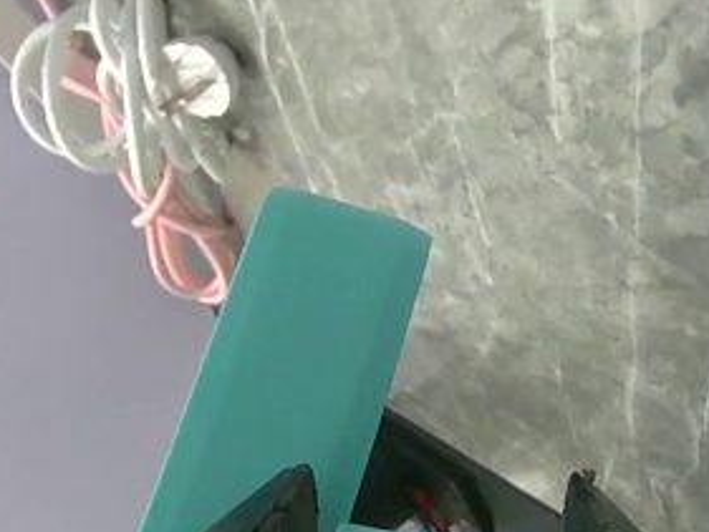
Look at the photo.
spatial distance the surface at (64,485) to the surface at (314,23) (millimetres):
575
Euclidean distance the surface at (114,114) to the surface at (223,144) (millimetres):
64
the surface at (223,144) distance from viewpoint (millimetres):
518
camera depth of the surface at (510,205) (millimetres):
307
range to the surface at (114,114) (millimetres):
541
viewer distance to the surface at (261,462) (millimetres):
157
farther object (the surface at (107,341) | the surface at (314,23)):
surface at (107,341)
